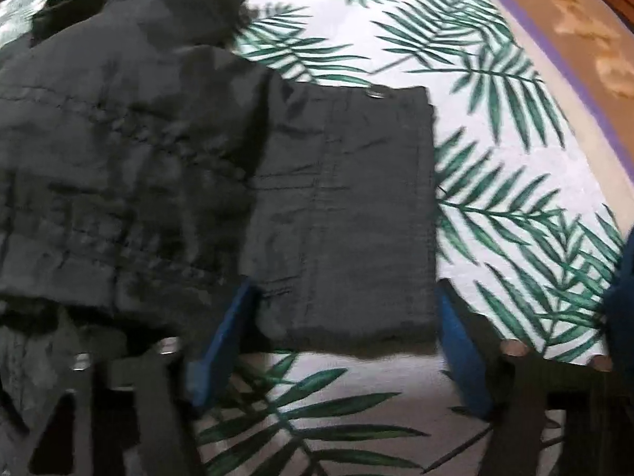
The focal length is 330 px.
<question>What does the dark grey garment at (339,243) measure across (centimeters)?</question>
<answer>7.4</answer>
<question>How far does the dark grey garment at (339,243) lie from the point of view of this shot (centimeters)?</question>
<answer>12.2</answer>
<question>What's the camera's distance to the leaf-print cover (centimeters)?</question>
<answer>8.6</answer>
